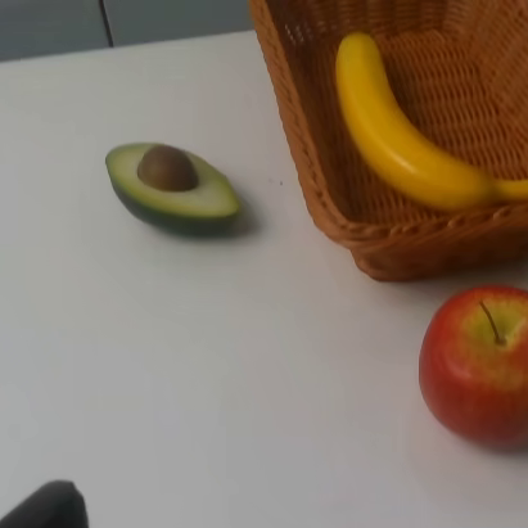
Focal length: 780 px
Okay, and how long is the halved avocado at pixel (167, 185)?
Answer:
3.4 inches
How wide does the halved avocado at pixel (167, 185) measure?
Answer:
2.1 inches
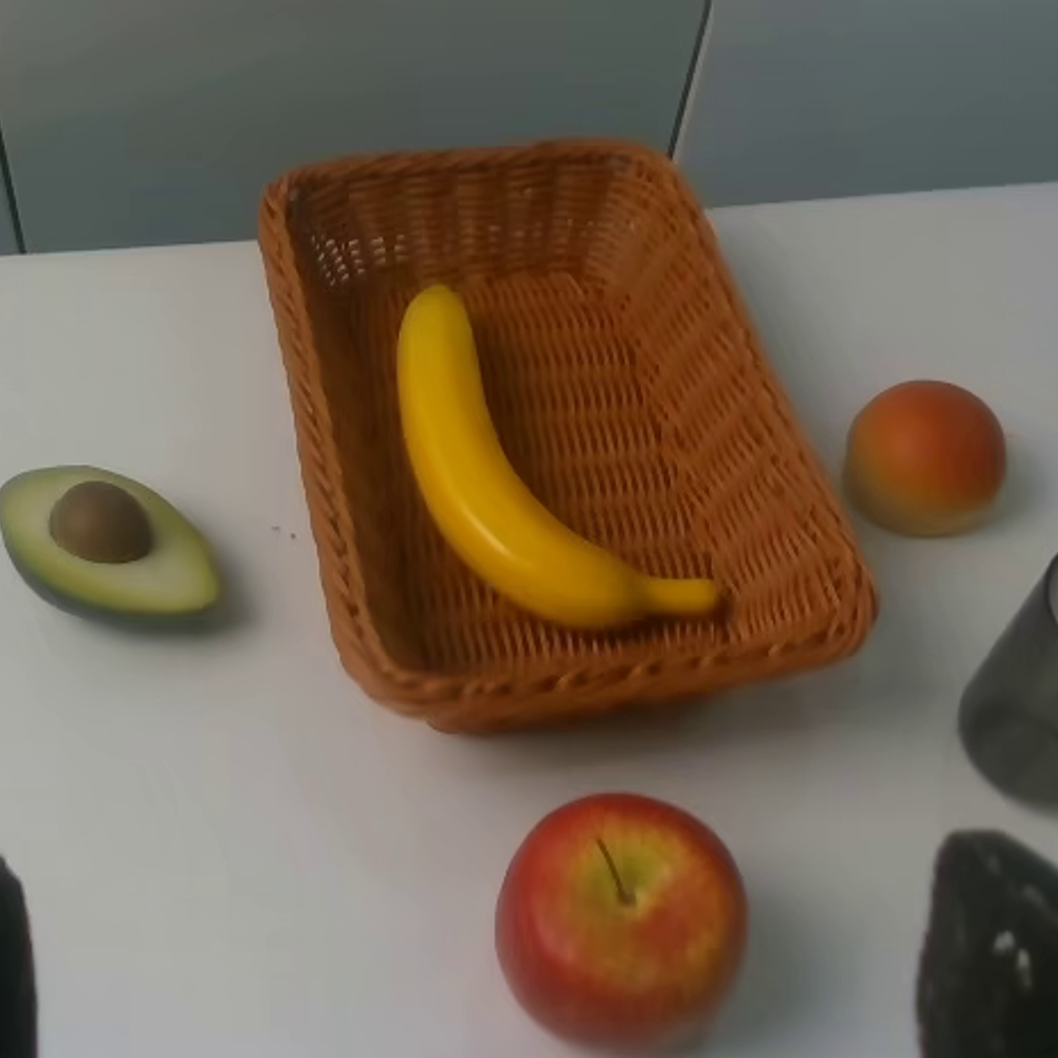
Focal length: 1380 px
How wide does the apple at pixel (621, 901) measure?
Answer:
2.9 inches
